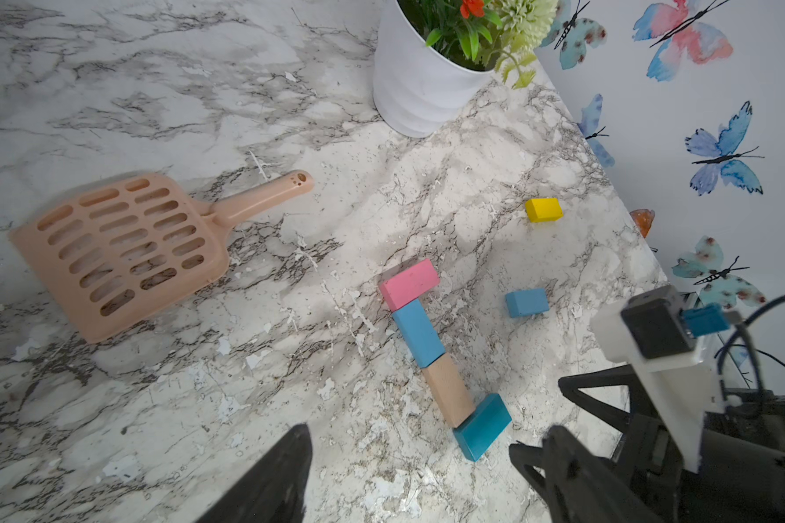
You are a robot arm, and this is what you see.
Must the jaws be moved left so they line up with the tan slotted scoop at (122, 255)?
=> yes
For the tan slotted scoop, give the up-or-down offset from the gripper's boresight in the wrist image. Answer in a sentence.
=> To bring the jaws onto the tan slotted scoop vertically in the wrist view, the gripper should travel 6mm up.
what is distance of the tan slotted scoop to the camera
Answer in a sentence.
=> Judging by eye, the tan slotted scoop is 199mm from the camera.
